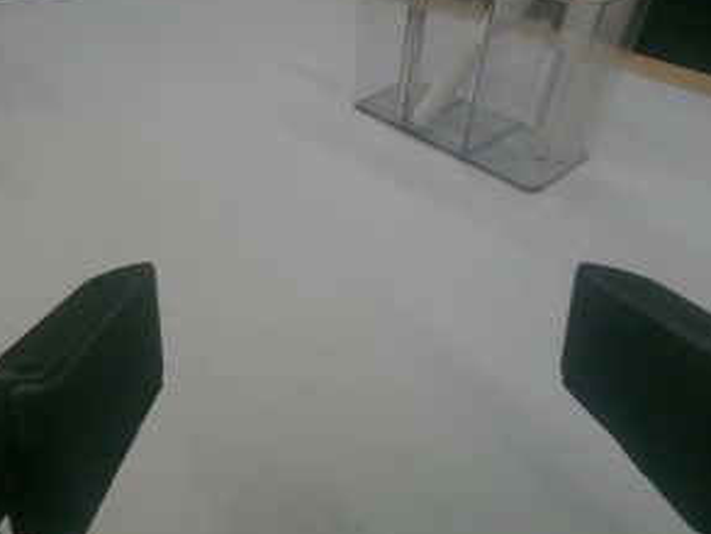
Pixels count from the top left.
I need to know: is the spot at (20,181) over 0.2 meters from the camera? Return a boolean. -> true
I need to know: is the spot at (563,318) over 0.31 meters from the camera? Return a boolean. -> false
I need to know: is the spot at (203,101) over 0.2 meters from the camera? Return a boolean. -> true
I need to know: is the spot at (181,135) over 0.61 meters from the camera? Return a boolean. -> false
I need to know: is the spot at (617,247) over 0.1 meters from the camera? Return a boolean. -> true
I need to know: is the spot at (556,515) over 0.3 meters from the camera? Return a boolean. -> false
